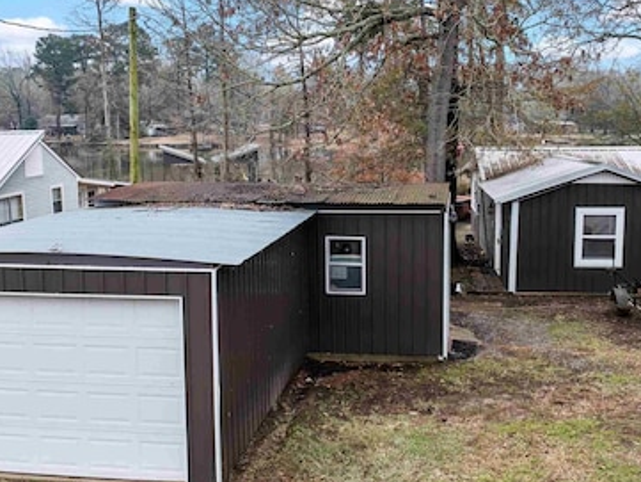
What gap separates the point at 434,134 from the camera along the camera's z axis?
16.5 meters

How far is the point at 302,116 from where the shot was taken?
46.2ft

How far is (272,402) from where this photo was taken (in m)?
8.19

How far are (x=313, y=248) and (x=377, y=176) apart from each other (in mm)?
10693

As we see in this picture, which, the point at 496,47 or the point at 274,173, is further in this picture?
the point at 274,173

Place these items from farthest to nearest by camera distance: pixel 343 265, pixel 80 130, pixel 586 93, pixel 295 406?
pixel 80 130 > pixel 586 93 > pixel 343 265 > pixel 295 406

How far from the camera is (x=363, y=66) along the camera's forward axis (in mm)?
15711

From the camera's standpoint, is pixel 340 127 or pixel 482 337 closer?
pixel 482 337

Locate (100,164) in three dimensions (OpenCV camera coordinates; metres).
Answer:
(-13.96, -4.89, 43.75)

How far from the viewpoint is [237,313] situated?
21.9 ft

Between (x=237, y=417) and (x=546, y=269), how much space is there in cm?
974

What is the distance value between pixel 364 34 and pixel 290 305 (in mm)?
8181

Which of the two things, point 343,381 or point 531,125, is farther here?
point 531,125

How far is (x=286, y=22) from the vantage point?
14.2 m

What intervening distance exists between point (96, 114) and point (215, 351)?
52755 mm

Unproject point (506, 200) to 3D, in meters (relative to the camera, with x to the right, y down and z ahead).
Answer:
(3.95, -0.87, 14.02)

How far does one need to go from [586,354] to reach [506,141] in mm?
7011

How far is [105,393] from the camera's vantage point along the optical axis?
258 inches

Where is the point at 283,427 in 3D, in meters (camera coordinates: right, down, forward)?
(-0.42, 2.12, 7.75)

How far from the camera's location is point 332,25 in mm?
14687

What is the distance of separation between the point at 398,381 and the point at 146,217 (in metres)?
4.03

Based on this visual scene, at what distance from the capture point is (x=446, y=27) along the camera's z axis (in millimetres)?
15407

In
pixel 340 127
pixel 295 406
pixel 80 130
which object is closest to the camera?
pixel 295 406
